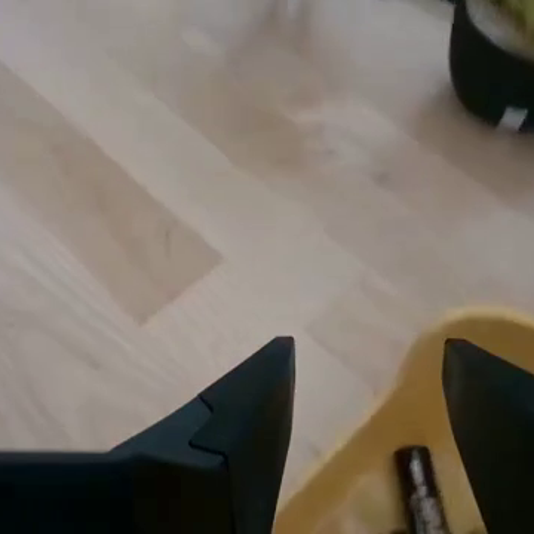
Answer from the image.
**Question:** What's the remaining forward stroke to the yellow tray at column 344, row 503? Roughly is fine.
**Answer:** 3 cm

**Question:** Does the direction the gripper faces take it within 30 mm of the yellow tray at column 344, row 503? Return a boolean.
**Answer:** False

